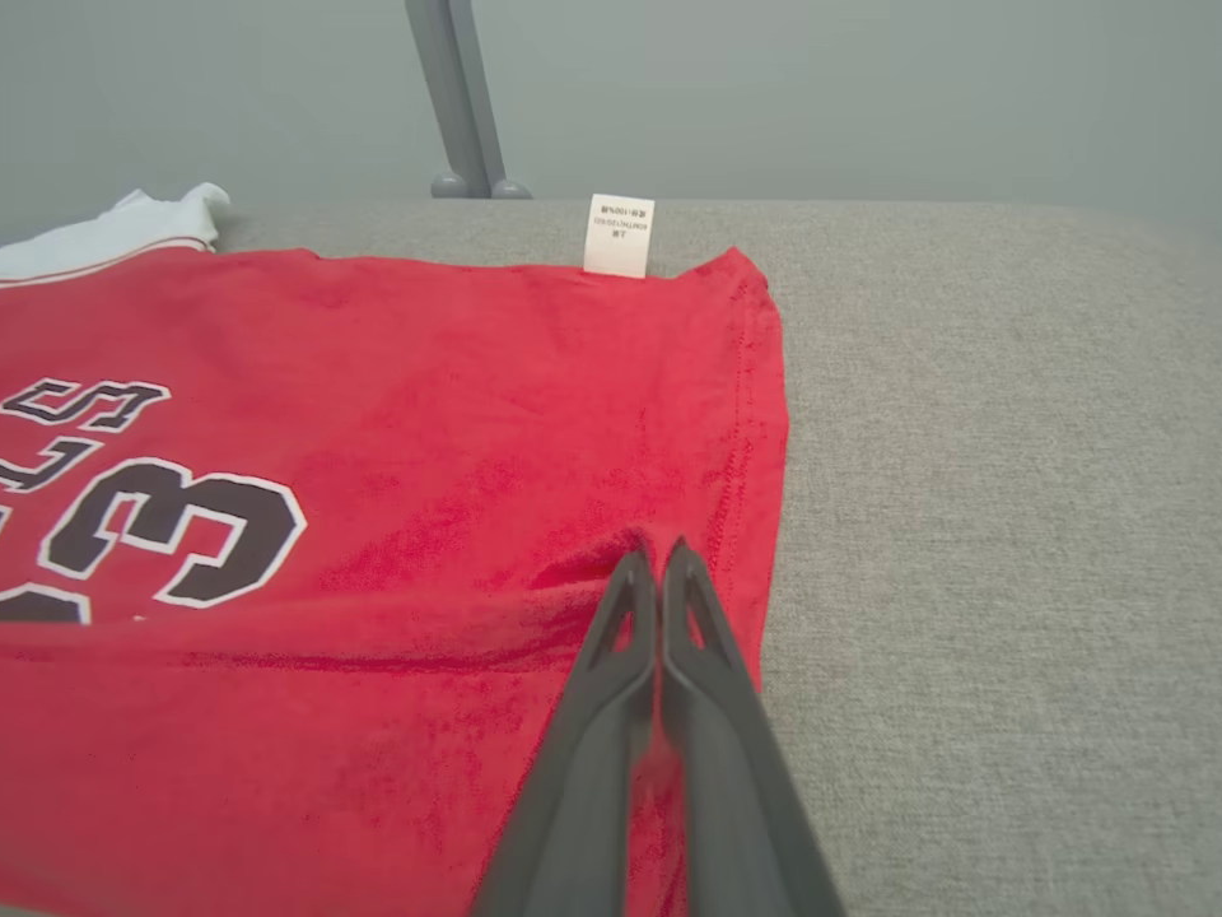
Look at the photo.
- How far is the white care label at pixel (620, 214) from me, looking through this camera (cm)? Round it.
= 24
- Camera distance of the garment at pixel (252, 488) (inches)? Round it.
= 7
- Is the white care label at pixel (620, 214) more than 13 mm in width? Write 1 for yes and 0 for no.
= 1
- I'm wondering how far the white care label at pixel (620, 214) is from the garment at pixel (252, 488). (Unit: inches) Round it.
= 6
